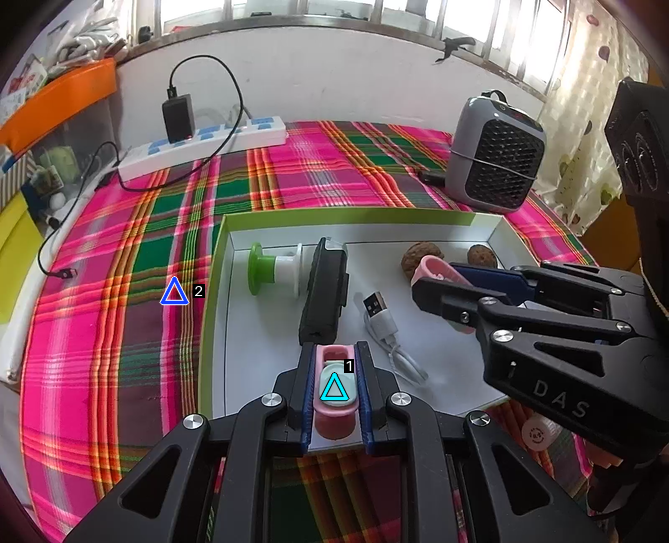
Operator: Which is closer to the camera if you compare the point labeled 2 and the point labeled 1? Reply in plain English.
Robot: I'd say the point labeled 1.
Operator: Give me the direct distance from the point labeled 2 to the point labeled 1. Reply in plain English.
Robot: Somewhere around 0.138 metres.
